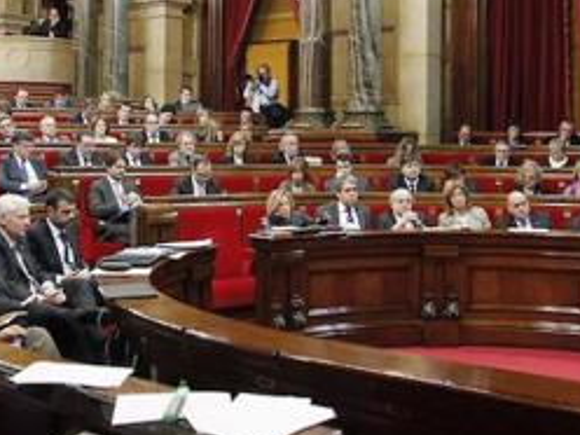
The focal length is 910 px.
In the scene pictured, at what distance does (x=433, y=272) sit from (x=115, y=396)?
435cm

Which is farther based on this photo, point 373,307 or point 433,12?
point 433,12

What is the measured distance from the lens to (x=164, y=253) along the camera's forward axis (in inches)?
161

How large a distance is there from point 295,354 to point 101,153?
659 cm

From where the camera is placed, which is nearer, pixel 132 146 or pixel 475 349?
pixel 475 349

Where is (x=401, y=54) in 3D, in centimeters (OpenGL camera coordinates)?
(135, 198, -1088)

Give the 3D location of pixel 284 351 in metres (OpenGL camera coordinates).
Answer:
(-0.01, -0.33, -2.26)

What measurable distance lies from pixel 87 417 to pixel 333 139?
8.89 metres

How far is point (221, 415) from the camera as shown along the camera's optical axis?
4.74 ft

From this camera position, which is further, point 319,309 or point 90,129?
point 90,129

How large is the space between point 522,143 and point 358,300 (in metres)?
5.94

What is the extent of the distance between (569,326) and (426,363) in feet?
12.2

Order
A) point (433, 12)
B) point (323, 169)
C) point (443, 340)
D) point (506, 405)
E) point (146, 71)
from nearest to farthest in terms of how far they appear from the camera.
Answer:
point (506, 405) → point (443, 340) → point (323, 169) → point (433, 12) → point (146, 71)

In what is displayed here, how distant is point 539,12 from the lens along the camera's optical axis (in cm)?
1071

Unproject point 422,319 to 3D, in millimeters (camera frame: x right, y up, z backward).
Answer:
(830, -630, -5774)

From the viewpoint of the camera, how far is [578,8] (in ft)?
34.3

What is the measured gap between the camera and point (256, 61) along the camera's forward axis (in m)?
13.8

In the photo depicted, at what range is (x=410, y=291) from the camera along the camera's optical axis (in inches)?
227

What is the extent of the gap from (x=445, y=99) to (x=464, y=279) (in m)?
5.75

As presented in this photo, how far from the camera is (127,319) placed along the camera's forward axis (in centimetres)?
301

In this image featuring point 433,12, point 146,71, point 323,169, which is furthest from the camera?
point 146,71

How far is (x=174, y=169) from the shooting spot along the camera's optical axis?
780 cm

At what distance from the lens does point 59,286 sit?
440 centimetres
